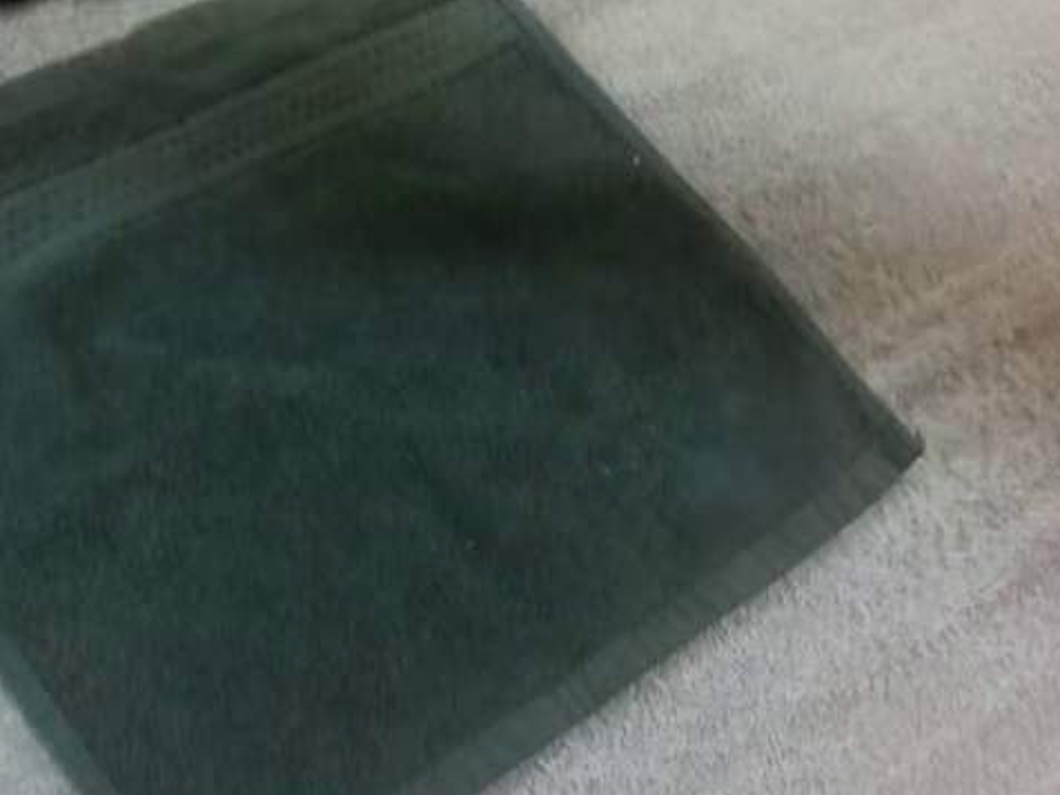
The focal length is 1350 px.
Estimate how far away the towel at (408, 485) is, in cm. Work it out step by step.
Real span ~ 23.5 cm
Opposite edges: (105, 46), (572, 723)
Span in pixels = sqrt((572 - 105)**2 + (723 - 46)**2) = 822 px
Distance from the camera = focal length * real span / span in pixels = 1350 * 23.5 / 822 = 38.6 cm
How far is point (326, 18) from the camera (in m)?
0.414
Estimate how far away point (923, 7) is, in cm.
45.9
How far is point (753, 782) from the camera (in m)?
0.337
